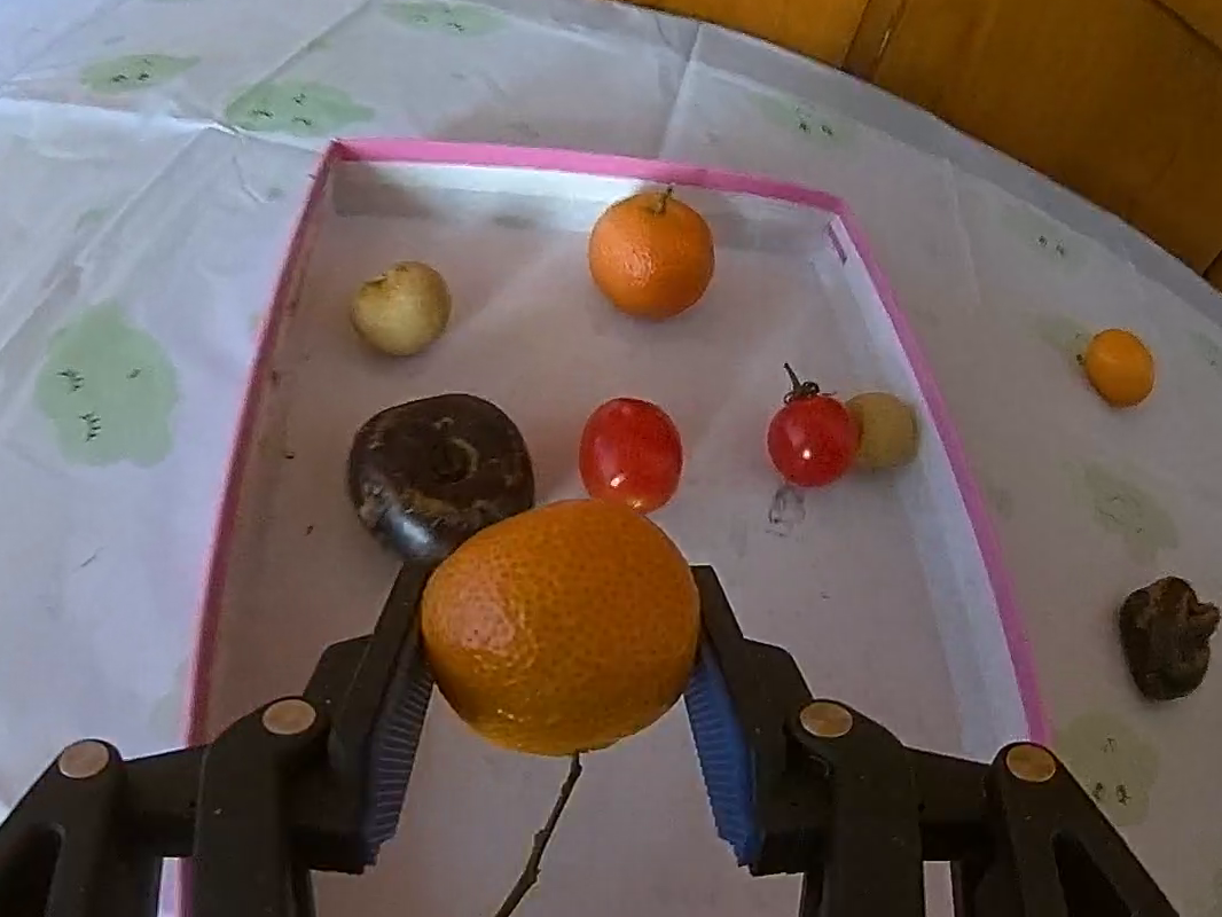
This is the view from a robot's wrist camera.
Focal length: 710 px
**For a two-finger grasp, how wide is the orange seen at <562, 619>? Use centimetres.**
Around 3.9 cm, I'd say.

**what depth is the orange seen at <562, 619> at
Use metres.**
It's 0.088 m away.

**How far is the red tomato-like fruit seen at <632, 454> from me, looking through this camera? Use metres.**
The camera is 0.166 m from the red tomato-like fruit seen at <632, 454>.

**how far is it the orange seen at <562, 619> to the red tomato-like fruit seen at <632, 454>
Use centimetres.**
They're about 8.1 cm apart.

